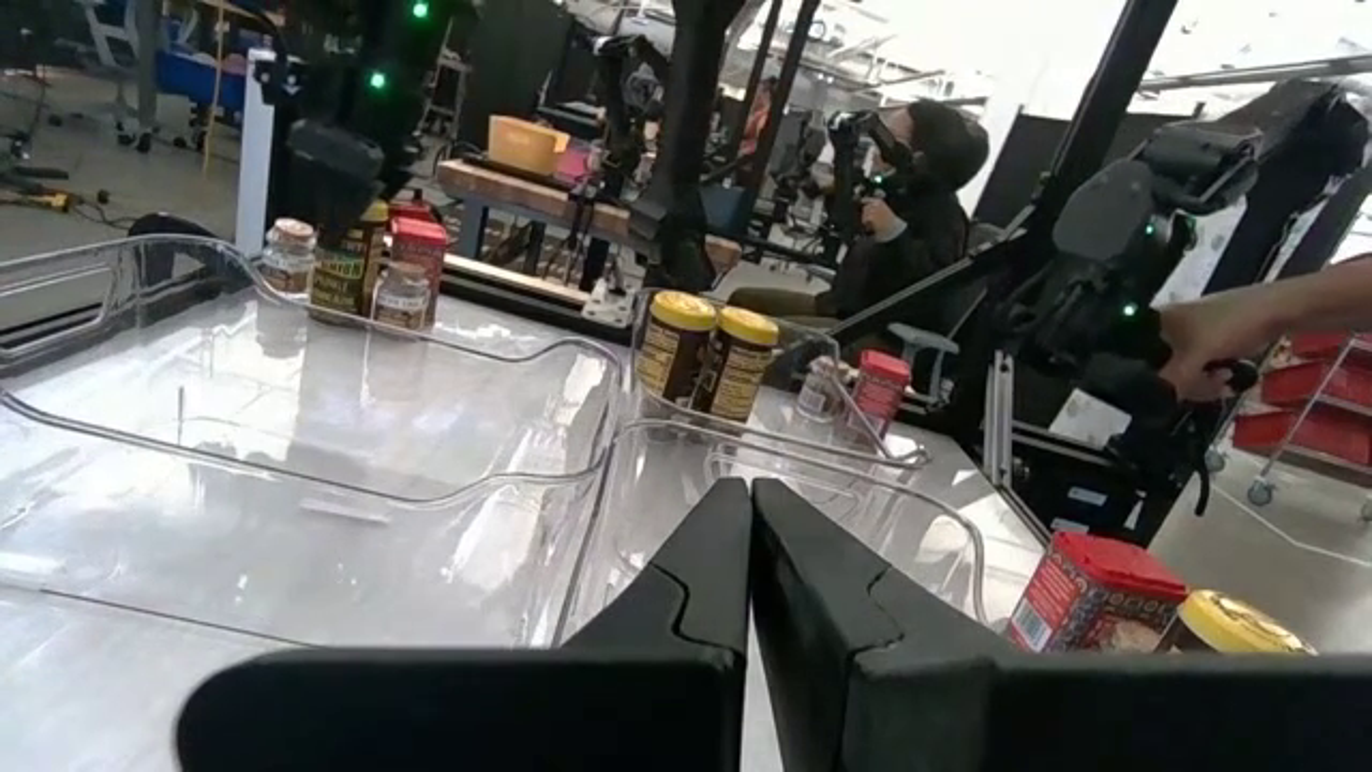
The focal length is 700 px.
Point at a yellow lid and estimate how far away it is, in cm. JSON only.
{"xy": [689, 312], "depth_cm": 51.5}
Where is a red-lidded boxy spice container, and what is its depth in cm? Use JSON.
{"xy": [1102, 599], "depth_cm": 37.4}
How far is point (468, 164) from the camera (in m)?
1.877
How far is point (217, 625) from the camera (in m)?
0.281
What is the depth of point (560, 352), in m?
0.678
